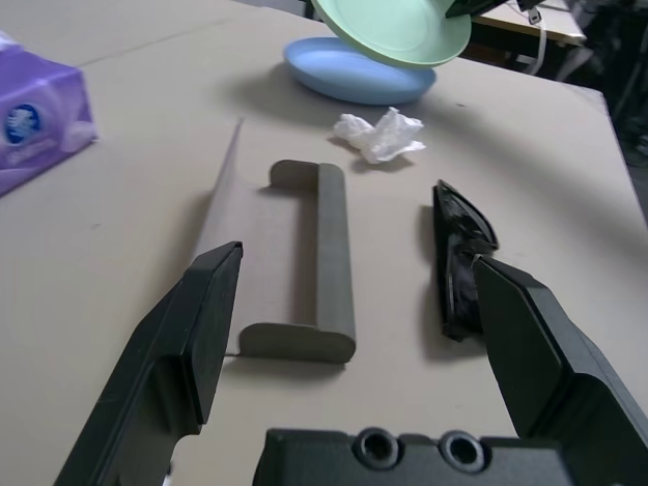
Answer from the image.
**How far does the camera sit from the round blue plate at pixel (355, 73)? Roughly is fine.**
It's 53 centimetres away.

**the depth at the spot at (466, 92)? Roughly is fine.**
It's 54 centimetres away.

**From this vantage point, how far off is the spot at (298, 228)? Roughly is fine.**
Depth: 29 centimetres.

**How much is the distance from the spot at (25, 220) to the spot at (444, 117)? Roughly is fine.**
Around 42 centimetres, point to point.

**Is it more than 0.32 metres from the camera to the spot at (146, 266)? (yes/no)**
no

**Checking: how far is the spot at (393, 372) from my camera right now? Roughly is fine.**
It's 21 centimetres away.

